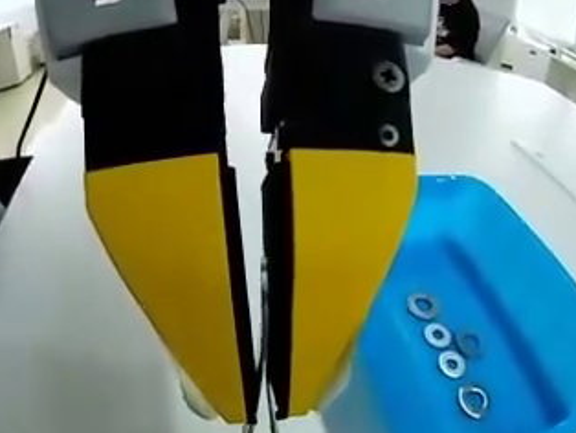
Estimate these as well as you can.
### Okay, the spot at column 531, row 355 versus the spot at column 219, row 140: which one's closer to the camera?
The spot at column 219, row 140

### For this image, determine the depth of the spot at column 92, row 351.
17.2 cm

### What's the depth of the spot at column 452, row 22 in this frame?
188.5 cm

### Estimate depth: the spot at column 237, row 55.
65.6 cm

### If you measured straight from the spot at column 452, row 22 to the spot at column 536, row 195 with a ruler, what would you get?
201.0 cm

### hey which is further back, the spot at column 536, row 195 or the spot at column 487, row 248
The spot at column 536, row 195

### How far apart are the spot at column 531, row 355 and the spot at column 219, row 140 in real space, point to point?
21.5 cm

